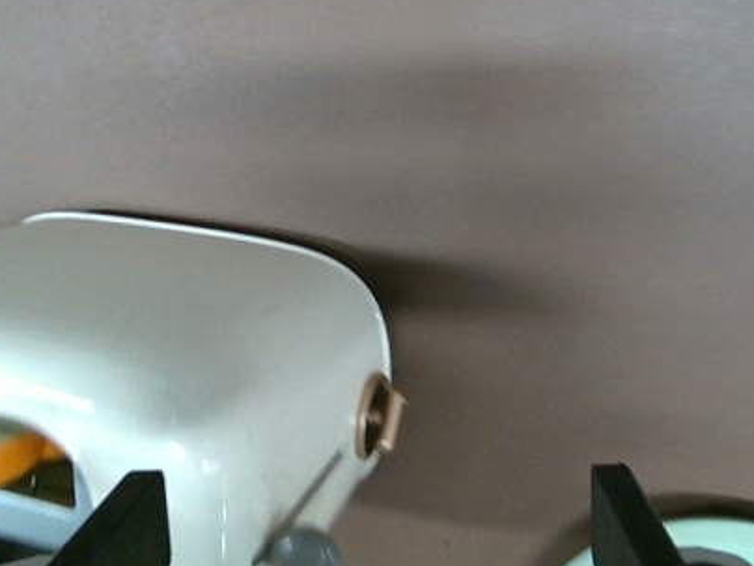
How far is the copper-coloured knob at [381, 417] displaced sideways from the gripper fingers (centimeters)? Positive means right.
-1.4
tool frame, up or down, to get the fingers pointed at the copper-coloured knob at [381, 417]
down
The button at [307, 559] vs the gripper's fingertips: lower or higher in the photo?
lower
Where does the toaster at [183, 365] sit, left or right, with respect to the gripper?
left
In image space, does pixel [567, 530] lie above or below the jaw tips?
below
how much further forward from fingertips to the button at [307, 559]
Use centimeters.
7.1
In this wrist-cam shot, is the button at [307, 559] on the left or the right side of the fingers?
left
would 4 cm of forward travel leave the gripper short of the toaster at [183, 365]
yes
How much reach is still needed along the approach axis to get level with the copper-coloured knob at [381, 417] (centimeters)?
17.3
